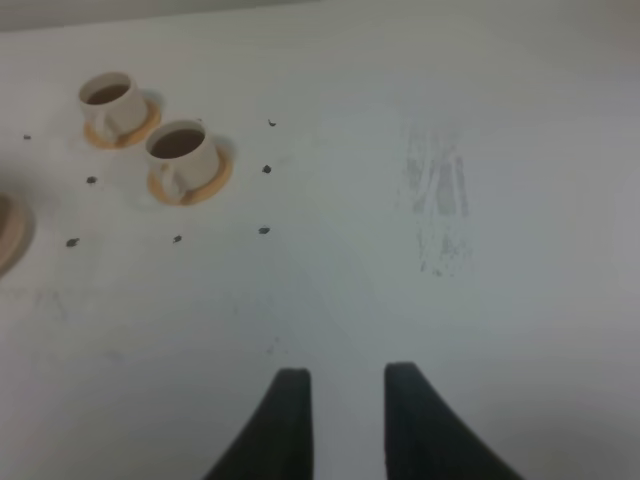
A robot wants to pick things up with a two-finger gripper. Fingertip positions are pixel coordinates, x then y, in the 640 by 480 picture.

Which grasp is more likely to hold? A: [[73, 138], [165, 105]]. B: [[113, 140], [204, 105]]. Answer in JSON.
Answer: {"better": "A", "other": "slips"}

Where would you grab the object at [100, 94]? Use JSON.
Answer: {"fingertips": [[81, 131], [148, 95]]}

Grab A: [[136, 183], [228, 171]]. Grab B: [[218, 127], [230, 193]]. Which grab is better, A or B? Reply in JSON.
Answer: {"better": "A", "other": "slips"}

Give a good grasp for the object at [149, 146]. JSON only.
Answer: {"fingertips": [[141, 180], [230, 150]]}

